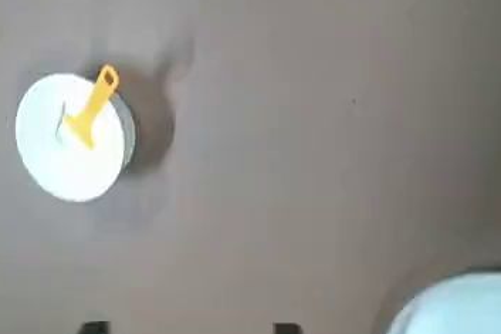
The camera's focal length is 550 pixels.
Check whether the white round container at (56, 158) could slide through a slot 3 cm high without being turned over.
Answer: no
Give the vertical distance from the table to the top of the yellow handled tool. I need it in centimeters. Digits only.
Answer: 4.4
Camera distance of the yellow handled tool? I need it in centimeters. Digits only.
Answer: 48.7
